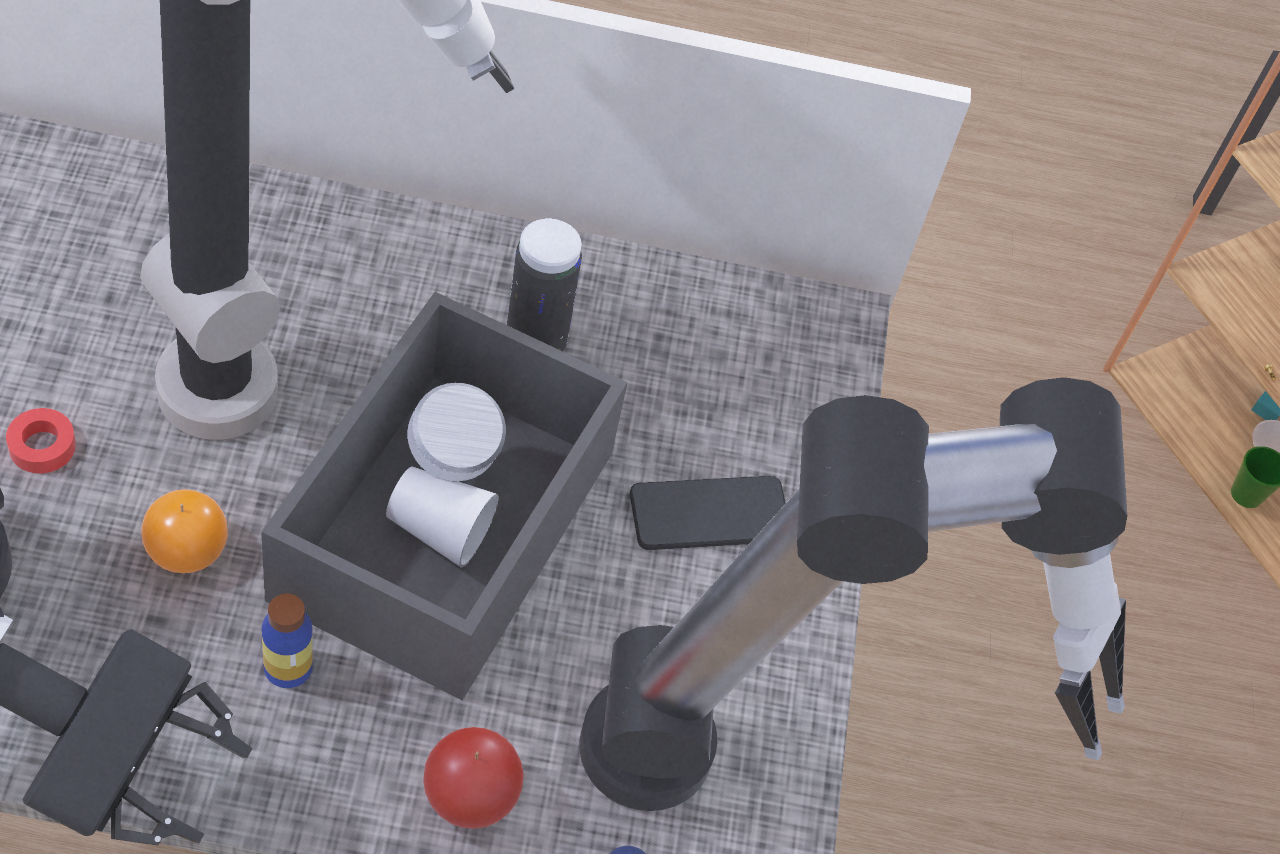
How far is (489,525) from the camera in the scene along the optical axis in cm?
179.8

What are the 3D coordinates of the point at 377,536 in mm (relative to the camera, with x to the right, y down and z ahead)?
(-241, 100, 1790)

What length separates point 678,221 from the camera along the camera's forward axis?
2036mm

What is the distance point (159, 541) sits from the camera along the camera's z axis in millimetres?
1697

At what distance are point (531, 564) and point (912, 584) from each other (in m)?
1.103

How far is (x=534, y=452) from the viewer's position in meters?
1.865

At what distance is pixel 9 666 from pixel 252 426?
1.391ft

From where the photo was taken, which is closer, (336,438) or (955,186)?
(336,438)

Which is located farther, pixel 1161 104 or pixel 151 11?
pixel 1161 104

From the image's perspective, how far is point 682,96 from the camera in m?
1.889

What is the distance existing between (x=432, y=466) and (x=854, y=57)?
177.9 cm

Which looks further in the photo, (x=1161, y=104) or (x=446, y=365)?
(x=1161, y=104)

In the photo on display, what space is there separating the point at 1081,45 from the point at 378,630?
2.144 meters

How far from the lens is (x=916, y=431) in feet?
4.382

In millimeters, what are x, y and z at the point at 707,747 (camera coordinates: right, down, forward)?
(55, 261, 1591)

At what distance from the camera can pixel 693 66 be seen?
6.085 ft

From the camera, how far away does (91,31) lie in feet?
6.366
